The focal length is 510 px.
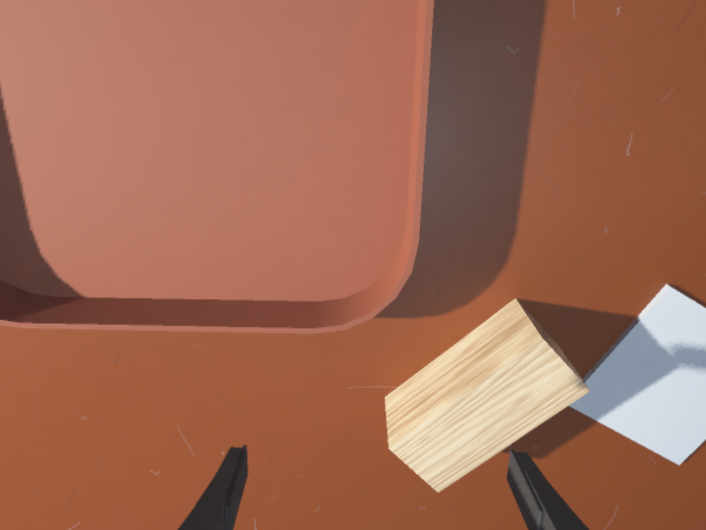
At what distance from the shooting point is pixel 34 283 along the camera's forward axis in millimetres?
228

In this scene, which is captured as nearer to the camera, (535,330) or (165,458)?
(535,330)

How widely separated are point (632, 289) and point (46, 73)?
0.857ft

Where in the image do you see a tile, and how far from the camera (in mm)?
(665, 377), 243 mm

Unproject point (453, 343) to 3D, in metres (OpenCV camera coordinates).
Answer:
(0.047, 0.037, 0.241)

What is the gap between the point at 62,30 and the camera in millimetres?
190

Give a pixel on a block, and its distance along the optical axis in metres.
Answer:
(479, 397), 0.209 metres

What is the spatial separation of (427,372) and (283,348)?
0.069 metres

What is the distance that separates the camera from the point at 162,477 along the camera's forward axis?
27.2 centimetres

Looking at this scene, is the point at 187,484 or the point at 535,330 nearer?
the point at 535,330

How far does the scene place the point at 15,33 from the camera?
19.0cm

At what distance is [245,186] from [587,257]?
15.1cm

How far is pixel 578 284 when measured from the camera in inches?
9.01

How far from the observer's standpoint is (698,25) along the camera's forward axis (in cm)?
19.0

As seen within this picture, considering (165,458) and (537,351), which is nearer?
(537,351)

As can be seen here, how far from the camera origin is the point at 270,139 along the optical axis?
0.204 m

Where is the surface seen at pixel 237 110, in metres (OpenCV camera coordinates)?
(-0.046, -0.061, 0.200)

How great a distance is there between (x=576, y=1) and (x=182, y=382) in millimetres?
236

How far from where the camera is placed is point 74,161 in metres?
0.208
